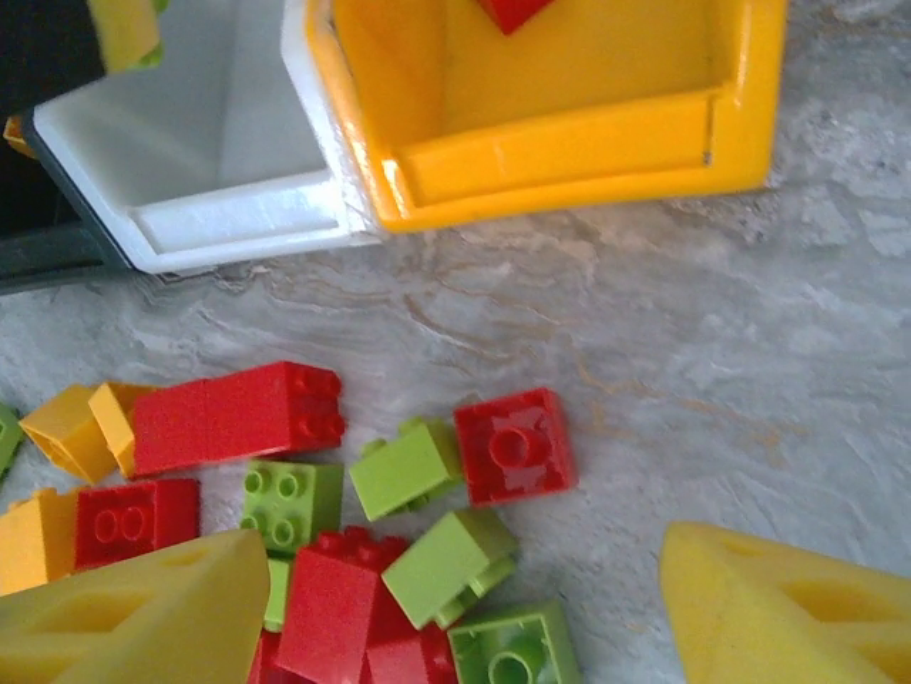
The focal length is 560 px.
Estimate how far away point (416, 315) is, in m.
0.219
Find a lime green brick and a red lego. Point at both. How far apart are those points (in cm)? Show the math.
Lime green brick: pixel (463, 556), depth: about 16.3 cm
Red lego: pixel (137, 519), depth: about 23.1 cm
Gap across the image: about 13.6 cm
Depth gap = 23.1 - 16.3 = 6.8 cm
Distance = sqrt(gap across the image^2 + depth gap^2) = sqrt(13.6^2 + 6.8^2) = 15.2 cm
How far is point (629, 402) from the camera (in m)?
0.184
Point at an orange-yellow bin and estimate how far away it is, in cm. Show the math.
Location: (538, 134)
Opposite edges: (336, 115), (773, 115)
Size in pixels = 773 - 336 = 437 px
Real size: about 12.1 cm
Depth = focal length * real size / size in pixels = 560 * 12.1 / 437 = 15.5 cm
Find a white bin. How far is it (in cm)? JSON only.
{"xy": [194, 157], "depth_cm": 25.7}
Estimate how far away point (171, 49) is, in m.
0.248
